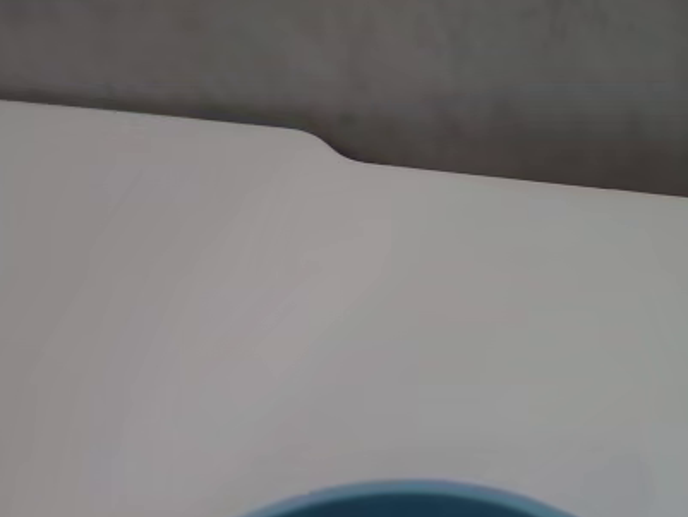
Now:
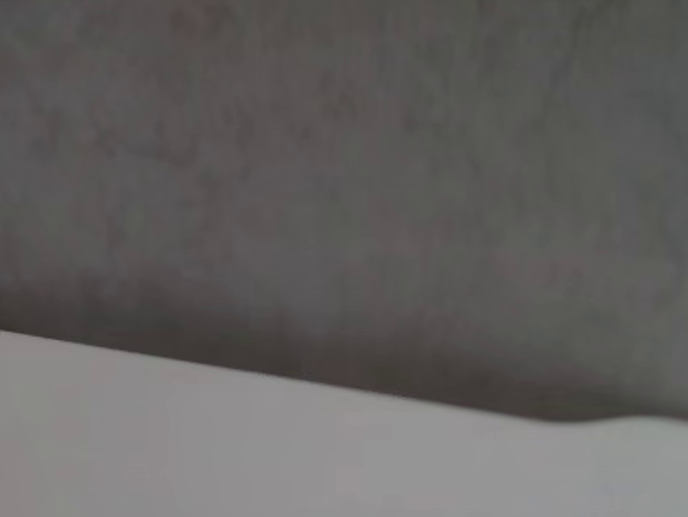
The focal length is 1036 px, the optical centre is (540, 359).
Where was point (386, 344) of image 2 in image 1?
out of view
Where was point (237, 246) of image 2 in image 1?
[583, 57]
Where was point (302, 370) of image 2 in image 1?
[658, 178]
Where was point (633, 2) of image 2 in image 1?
out of view
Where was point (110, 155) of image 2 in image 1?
out of view
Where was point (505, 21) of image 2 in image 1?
out of view
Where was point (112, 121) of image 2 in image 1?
out of view
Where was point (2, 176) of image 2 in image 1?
[343, 6]
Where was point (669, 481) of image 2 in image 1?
out of view
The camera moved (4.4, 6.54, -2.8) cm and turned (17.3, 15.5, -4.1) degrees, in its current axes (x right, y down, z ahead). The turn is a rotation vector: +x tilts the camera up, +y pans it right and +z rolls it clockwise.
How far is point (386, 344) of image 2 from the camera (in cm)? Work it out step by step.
In image 1: out of view, so can't triangulate
Depth ≈ 55.7 cm
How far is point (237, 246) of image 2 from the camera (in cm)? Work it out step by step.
In image 1: (583, 57)
Lens distortion: small
With the camera's turn undone = (583, 57) rotated by (-17.3, -15.5, 4.1) degrees = (311, 370)
Shift in y = 370 - 246 = 124 px
Pixels from centre = 370 - 359 = 11 px
Depth = (focal length × move down - pixels from centre × move ahead) / shift = (1036 × 6.54 - 11 × (-2.8)) / 124 = (6775.44 - (-30.8)) / 124 = 6806.24 / 124 = 54.9 cm
